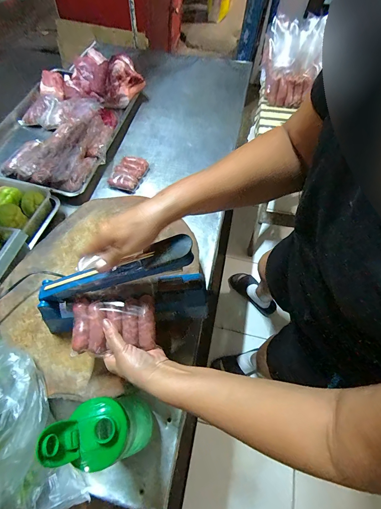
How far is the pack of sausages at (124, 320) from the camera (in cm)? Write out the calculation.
Edge pixels: (72, 327), (155, 326)
True span ≈ 13.2 cm
Apparent span = √((155 - 72)² + (327 - 326)²) = 83 px
Focal length ≈ 260 px
Depth = focal length · true span / apparent span = 260 · 13.2 / 83 = 41.3 cm
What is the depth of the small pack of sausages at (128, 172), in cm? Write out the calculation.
Edge pixels: (137, 157), (120, 191)
True span ≈ 12.1 cm
Apparent span = √((137 - 120)² + (191 - 157)²) = 38 px
Depth = focal length · true span / apparent span = 260 · 12.1 / 38 = 82.8 cm
